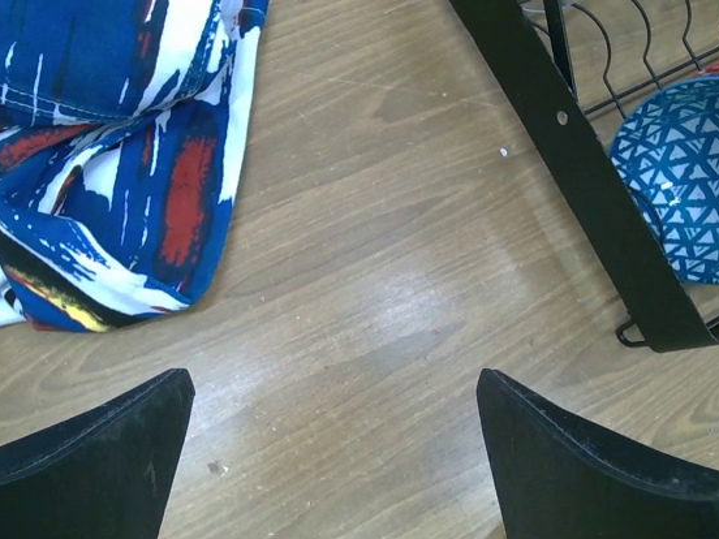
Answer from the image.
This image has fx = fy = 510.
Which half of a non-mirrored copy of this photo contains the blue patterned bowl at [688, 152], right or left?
Right

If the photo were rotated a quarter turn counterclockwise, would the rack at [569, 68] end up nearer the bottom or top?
Top

